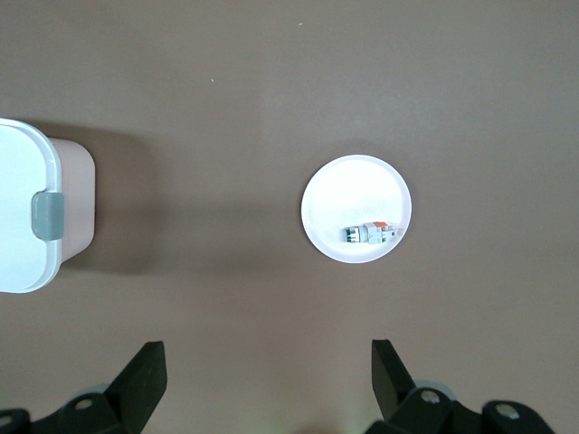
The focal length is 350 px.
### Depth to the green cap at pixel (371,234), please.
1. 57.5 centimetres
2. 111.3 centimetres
1. 57.5 centimetres

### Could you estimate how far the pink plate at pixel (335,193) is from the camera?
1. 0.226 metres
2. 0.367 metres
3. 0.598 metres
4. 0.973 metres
3. 0.598 metres

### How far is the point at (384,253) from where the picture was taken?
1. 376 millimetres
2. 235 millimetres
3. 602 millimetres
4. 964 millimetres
3. 602 millimetres

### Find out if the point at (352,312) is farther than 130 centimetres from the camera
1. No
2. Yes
1. No

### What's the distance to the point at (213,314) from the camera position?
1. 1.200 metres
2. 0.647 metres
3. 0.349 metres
2. 0.647 metres

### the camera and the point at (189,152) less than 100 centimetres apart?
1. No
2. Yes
2. Yes

